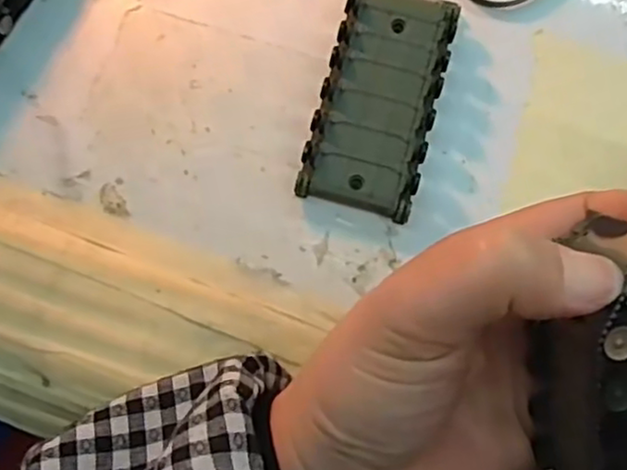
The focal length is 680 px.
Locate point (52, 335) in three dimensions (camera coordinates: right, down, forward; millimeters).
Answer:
(-88, 34, 229)

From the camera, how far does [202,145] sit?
258 mm

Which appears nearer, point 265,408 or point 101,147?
point 265,408

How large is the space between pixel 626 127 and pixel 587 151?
0.02m

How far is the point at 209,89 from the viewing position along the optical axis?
0.26 metres

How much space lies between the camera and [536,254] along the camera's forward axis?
0.15m

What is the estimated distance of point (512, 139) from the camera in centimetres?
26.3

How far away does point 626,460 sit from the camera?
168mm

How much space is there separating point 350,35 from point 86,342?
0.15 meters

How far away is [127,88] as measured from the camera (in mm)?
262

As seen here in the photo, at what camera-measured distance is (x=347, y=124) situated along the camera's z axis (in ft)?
0.82

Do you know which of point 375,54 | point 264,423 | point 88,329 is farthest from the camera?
point 375,54

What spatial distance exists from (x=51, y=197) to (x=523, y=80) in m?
0.19

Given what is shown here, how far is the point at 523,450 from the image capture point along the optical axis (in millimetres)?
201

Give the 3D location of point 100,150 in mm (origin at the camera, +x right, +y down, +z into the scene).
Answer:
(-81, -32, 256)

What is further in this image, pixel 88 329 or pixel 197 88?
pixel 197 88

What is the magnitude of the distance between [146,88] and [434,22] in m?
0.11

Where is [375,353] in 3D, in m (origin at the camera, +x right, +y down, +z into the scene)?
(0.015, 0.028, 0.165)

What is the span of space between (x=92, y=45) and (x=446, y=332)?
0.19m

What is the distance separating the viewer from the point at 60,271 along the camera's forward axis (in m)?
0.23

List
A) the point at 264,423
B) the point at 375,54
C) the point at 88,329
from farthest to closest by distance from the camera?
the point at 375,54
the point at 88,329
the point at 264,423

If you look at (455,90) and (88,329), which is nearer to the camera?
(88,329)

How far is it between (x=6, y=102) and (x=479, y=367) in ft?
0.65
